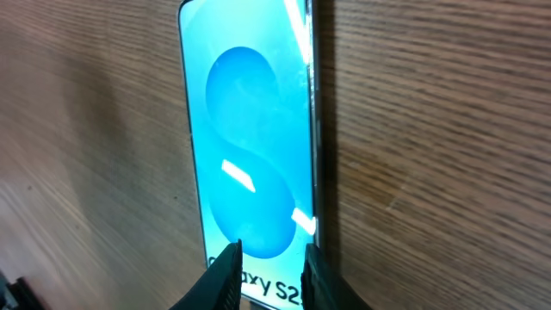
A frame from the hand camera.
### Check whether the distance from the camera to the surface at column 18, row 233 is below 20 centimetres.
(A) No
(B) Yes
(A)

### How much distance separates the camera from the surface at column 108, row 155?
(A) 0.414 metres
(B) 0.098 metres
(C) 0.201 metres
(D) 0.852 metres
(C)

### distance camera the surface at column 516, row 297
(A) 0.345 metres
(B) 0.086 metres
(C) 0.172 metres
(B)

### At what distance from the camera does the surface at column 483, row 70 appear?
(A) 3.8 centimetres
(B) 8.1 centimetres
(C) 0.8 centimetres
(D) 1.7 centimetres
(B)

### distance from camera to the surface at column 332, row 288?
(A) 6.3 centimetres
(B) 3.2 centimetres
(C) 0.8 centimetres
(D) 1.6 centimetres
(A)

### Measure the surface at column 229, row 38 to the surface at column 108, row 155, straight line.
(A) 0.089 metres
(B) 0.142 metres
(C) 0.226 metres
(B)

